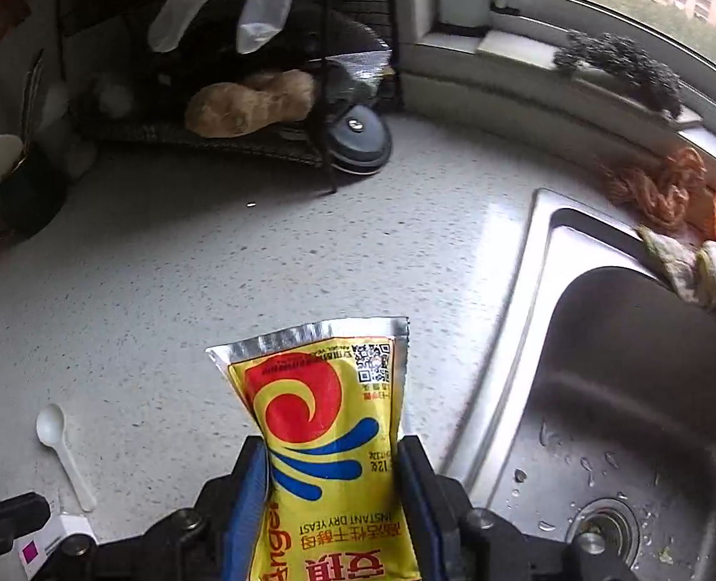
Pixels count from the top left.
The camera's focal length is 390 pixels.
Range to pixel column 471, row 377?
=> 21.4 centimetres
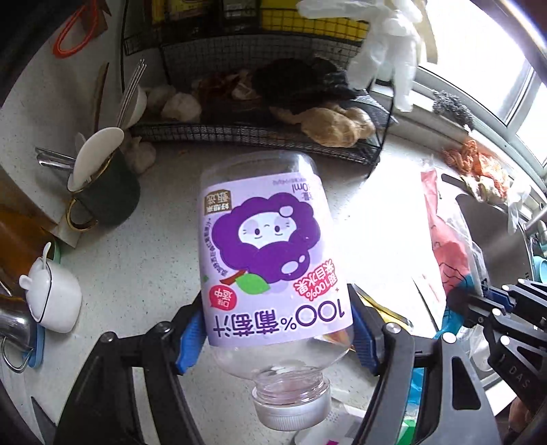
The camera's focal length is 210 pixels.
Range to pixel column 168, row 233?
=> 22.9 centimetres
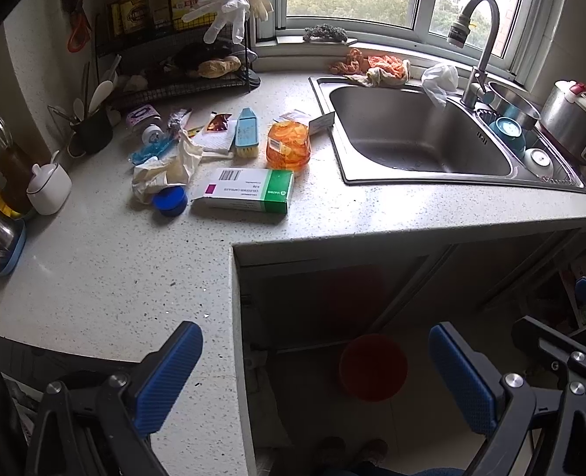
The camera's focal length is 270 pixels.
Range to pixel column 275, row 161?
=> 35.6 centimetres
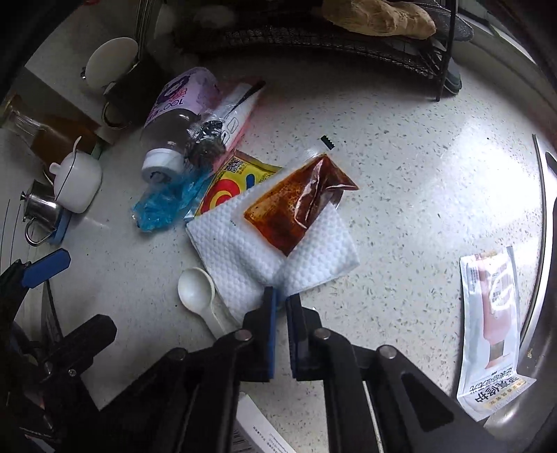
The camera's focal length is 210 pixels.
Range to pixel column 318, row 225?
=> 11.5 centimetres
